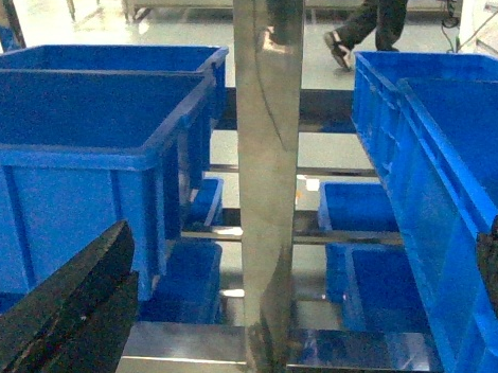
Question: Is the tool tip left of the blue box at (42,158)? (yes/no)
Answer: no

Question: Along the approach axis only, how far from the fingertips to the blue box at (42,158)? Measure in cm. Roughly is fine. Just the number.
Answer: 24

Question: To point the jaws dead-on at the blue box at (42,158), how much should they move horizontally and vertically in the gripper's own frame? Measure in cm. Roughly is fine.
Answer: left: 21; down: 14

